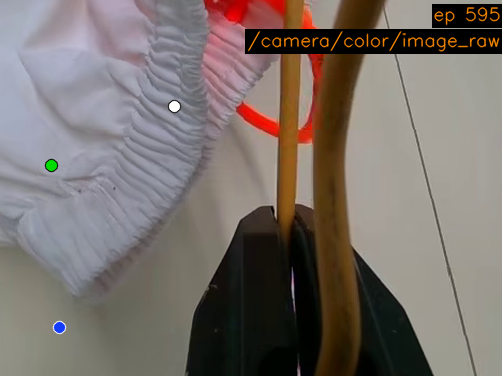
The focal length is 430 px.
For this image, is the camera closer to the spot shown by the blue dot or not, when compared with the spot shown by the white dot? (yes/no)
No
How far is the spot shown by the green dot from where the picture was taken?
104 mm
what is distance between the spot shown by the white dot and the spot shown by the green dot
35 mm
